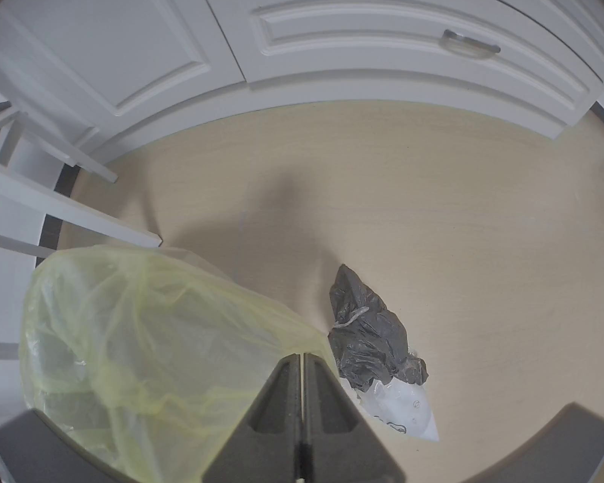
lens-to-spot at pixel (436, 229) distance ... 0.265 metres
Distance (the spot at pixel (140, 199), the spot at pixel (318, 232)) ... 0.452 metres
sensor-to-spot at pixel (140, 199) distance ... 0.399 metres
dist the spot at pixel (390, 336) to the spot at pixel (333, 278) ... 0.122 metres
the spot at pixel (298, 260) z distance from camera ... 0.291 metres
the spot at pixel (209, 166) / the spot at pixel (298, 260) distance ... 0.277 metres
